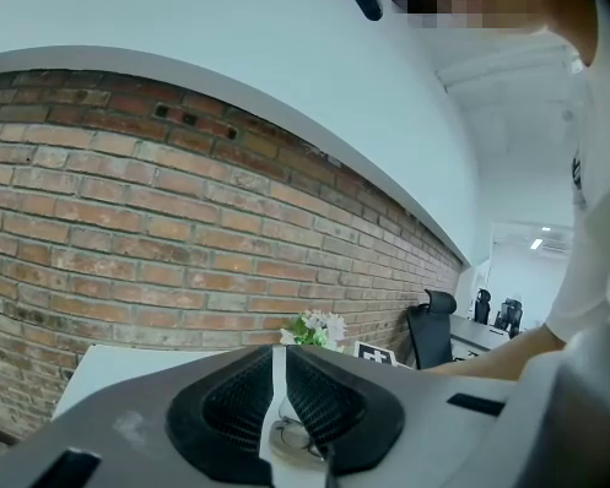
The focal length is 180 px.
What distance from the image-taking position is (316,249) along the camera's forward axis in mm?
636

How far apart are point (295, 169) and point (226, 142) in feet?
0.719

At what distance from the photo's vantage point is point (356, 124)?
0.515m

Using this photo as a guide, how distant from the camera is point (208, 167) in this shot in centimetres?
41.0

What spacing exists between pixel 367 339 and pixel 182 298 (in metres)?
0.908

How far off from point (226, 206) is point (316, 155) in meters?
0.350

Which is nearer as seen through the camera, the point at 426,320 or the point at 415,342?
the point at 415,342

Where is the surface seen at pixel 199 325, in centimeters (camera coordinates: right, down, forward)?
(-28.2, 22.3, 42.3)

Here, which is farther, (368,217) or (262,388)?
(368,217)

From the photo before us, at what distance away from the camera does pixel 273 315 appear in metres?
0.558

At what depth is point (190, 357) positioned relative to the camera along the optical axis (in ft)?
1.265

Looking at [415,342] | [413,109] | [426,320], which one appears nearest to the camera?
[413,109]

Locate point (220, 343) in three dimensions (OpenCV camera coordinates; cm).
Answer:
(-24.1, 29.5, 46.0)

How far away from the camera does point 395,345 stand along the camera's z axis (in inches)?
45.38

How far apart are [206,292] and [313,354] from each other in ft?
1.439

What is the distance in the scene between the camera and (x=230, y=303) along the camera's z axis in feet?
1.549

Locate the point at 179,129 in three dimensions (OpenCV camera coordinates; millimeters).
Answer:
(-296, -293, 356)

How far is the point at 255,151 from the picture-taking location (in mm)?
480

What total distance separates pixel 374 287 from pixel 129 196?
98.7cm

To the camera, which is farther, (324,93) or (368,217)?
(368,217)

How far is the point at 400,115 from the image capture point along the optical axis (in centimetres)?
67.8

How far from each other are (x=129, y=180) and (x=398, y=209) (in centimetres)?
108.6

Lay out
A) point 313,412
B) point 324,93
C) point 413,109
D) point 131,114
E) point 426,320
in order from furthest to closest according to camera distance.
point 426,320, point 413,109, point 324,93, point 131,114, point 313,412
